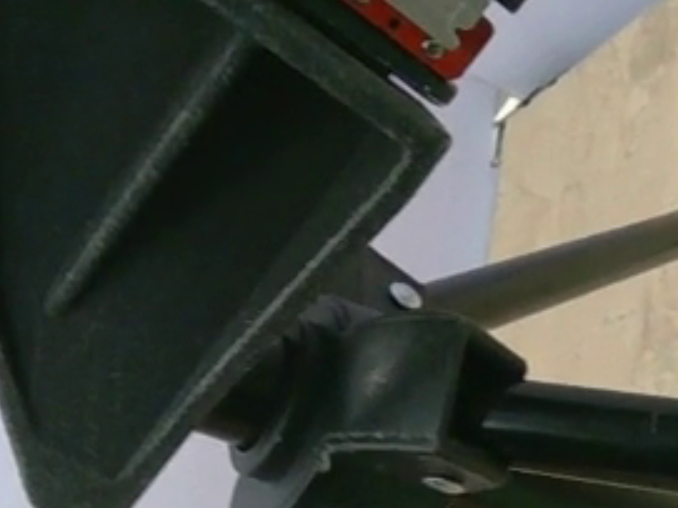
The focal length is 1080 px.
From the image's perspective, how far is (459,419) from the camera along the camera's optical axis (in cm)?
14.0

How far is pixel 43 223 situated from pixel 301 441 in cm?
4.6

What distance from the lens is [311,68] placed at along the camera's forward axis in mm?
114

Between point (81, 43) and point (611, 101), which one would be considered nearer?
point (81, 43)

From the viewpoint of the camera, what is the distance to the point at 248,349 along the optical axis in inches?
5.35

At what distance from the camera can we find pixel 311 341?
157 millimetres

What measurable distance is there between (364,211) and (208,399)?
0.117 ft

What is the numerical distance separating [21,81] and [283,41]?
0.111 feet

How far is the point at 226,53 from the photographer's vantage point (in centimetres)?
11.8

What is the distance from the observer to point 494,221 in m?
0.701

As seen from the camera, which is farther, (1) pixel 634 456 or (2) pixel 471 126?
(2) pixel 471 126

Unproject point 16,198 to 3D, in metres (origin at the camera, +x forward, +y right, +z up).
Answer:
(0.133, -0.039, 0.006)

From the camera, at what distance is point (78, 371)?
0.465ft

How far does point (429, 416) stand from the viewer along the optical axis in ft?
0.455

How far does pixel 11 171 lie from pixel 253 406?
47 mm

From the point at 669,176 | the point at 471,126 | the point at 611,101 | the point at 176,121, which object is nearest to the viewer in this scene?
the point at 176,121

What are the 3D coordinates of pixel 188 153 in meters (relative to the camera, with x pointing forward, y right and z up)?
(0.127, -0.017, 0.011)

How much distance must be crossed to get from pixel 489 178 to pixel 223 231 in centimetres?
64.3

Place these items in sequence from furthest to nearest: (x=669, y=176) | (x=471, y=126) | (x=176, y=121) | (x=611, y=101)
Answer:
1. (x=471, y=126)
2. (x=611, y=101)
3. (x=669, y=176)
4. (x=176, y=121)

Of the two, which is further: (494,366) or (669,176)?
(669,176)

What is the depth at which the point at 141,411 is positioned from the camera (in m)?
0.144

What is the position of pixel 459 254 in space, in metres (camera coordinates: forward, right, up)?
(0.726, 0.081, -0.001)
